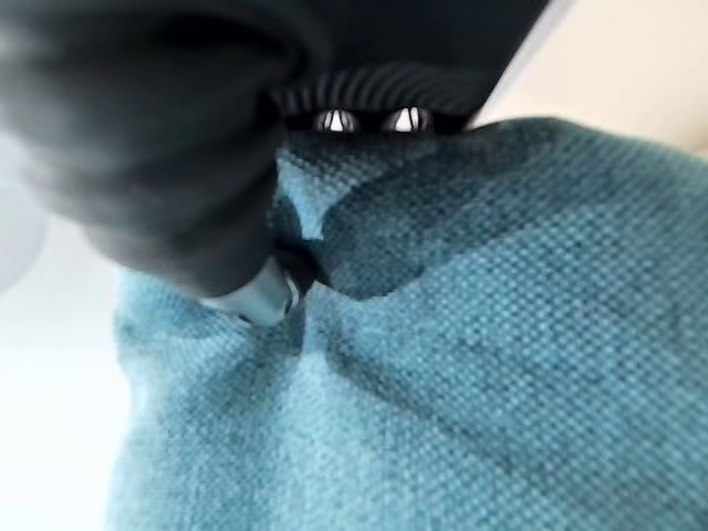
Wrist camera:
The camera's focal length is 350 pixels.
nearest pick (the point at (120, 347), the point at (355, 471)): The point at (355, 471)
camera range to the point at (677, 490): 7 cm
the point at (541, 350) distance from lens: 8 cm
